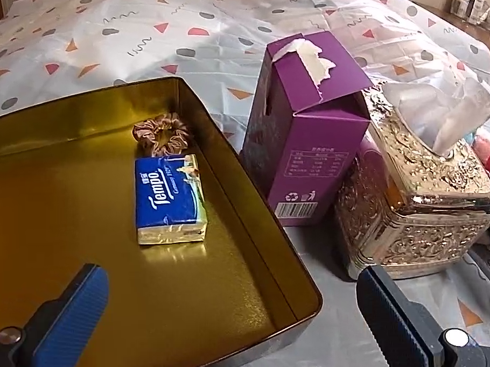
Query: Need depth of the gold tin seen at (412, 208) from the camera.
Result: The gold tin seen at (412, 208) sits about 18.5 cm away.
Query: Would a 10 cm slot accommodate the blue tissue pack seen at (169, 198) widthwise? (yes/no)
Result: yes
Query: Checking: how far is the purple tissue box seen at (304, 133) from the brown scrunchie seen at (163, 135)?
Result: That's roughly 16.3 cm.
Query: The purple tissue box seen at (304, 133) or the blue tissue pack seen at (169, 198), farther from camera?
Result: The farther one is the blue tissue pack.
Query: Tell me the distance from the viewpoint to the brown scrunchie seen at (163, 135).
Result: 32.4 cm from the camera.
